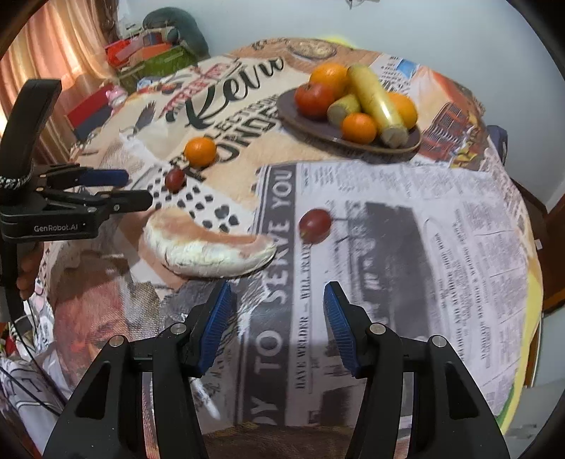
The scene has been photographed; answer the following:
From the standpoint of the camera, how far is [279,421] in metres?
0.09

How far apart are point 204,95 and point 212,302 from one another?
31.8cm

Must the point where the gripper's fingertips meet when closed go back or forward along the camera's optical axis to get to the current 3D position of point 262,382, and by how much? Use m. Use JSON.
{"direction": "back", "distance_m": 0.028}

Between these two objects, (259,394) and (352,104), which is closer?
(259,394)

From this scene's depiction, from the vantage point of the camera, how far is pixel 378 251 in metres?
0.15

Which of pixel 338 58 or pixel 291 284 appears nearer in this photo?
pixel 291 284

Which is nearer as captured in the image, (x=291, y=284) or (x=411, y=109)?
(x=291, y=284)

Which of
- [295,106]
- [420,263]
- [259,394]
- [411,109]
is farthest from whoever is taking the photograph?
[295,106]

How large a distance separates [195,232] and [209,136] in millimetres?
158

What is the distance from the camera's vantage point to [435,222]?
0.16 m

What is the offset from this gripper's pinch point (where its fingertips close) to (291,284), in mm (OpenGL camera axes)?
(8, 4, -6)

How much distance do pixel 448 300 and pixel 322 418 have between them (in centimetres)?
12.2

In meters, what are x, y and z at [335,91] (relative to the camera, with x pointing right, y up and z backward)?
(0.077, 0.186, -0.234)

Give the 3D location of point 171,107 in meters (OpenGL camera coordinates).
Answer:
(-0.175, 0.211, -0.290)

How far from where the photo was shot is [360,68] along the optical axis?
19.0 cm

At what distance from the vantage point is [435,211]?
166 mm

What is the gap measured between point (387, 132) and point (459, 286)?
0.16 m

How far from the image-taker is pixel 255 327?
0.12m

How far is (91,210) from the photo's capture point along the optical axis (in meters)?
0.10

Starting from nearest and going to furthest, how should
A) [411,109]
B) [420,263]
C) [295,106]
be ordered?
1. [420,263]
2. [411,109]
3. [295,106]

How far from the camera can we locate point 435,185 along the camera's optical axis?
0.18m

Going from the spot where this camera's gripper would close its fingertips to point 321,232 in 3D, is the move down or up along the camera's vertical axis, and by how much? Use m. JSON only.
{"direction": "up", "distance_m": 0.037}

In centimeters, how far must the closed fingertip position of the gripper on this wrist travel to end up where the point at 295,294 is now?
1.1

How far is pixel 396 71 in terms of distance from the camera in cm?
33.3

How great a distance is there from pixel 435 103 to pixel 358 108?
22.2 cm

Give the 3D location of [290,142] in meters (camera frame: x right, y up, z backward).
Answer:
(0.016, 0.099, -0.222)

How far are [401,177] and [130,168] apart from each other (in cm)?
30.4
